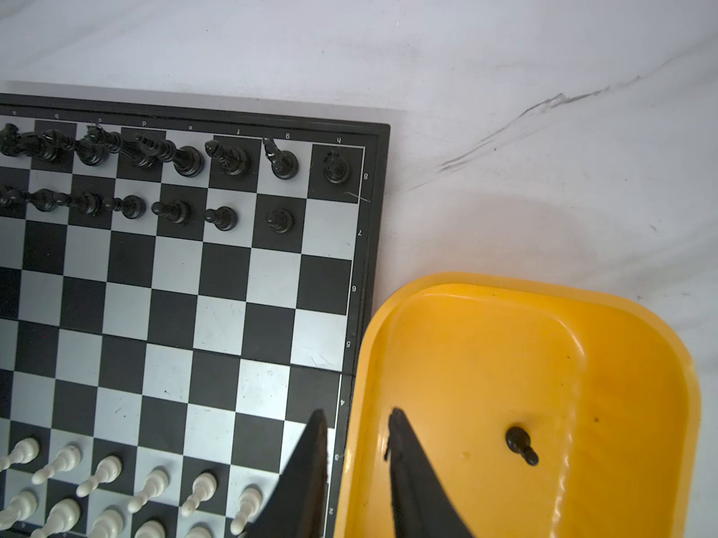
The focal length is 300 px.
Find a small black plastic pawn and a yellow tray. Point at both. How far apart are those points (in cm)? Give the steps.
Small black plastic pawn: pixel (221, 217), depth ≈ 19.6 cm
Yellow tray: pixel (487, 353), depth ≈ 21.1 cm
Gap across the image ≈ 20.0 cm
Depth gap = 21.1 - 19.6 = 1.5 cm
Distance = √(gap across the image² + depth gap²) = √(20.0² + 1.5²) = 20.1 cm
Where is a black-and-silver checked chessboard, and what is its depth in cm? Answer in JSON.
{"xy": [158, 342], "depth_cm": 21.7}
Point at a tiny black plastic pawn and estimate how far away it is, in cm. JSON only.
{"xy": [517, 438], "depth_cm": 20.3}
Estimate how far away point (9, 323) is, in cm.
22.9
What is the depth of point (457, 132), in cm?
21.5
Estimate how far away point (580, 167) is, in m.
0.208
